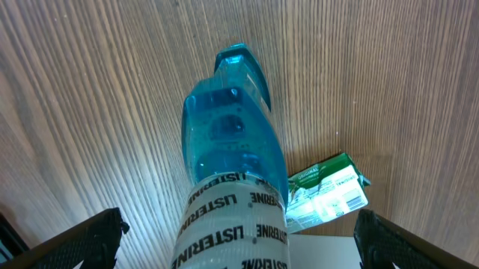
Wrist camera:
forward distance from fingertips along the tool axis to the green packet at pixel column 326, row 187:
10.2 cm
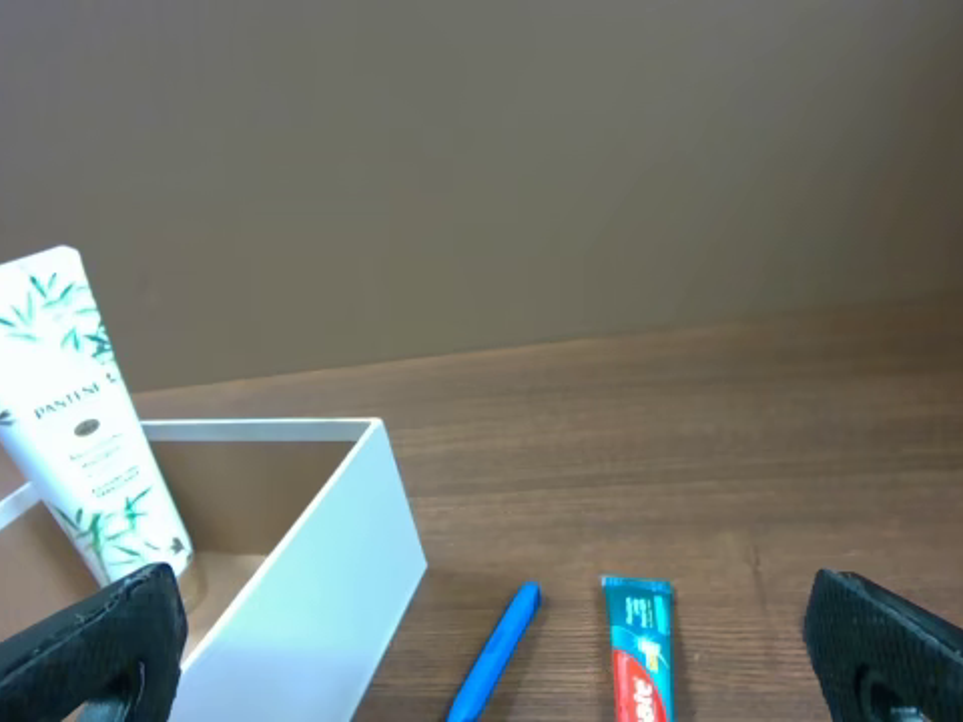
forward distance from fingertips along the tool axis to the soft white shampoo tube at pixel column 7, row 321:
20.2 cm
